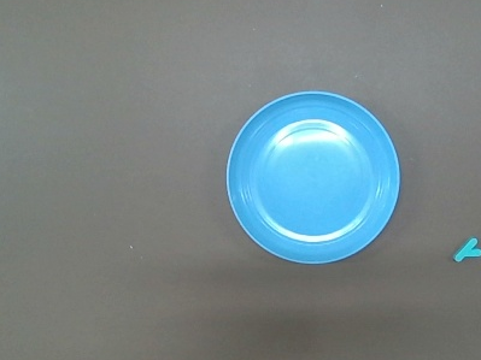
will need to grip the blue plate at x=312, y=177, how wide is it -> Best guess: 7.8 in.
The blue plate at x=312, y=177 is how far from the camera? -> Somewhere near 21.7 in.
